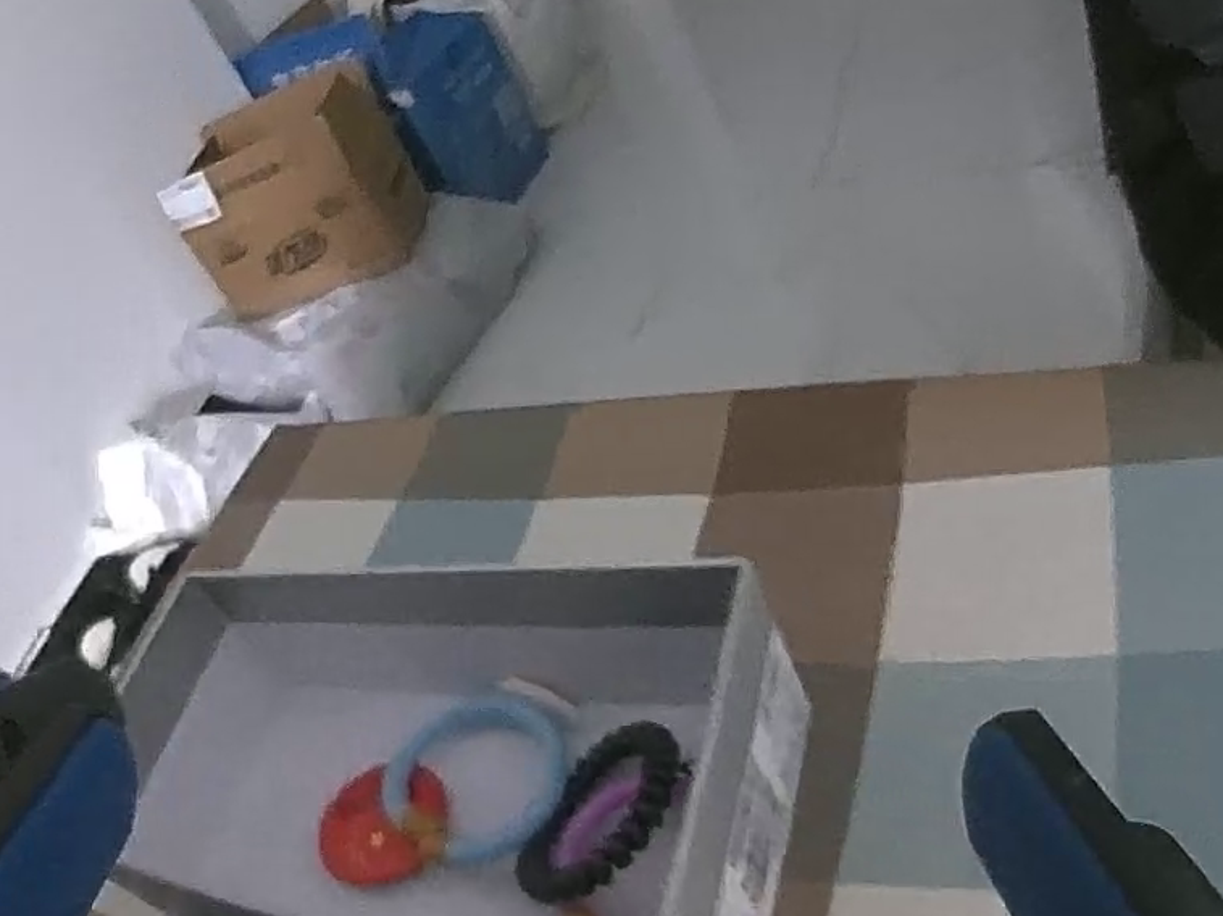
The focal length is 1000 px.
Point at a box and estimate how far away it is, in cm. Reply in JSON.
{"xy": [299, 197], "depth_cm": 112.4}
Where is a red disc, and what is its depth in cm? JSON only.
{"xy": [362, 845], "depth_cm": 25.6}
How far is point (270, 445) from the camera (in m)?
0.441
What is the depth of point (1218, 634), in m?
0.200
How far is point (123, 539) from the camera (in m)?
1.113
